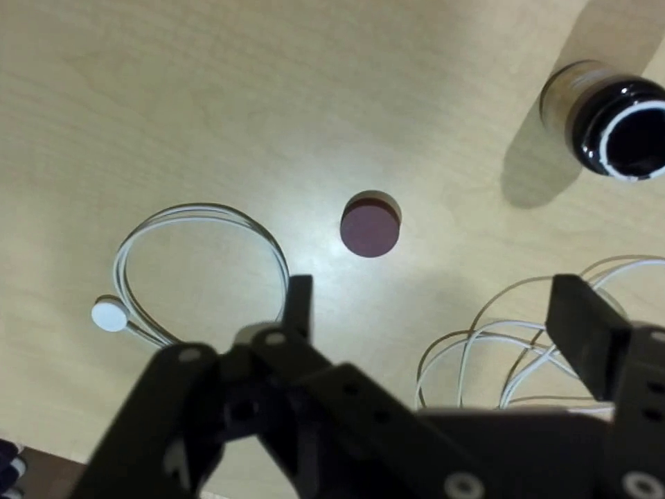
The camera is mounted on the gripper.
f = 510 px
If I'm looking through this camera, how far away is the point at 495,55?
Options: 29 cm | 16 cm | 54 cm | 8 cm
29 cm
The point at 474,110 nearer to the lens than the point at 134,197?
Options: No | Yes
Yes
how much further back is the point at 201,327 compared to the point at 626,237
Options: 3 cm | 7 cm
7 cm
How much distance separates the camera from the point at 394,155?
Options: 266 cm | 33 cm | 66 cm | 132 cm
33 cm
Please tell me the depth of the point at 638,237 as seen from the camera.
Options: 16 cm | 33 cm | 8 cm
33 cm
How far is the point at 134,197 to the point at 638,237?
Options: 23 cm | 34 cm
34 cm
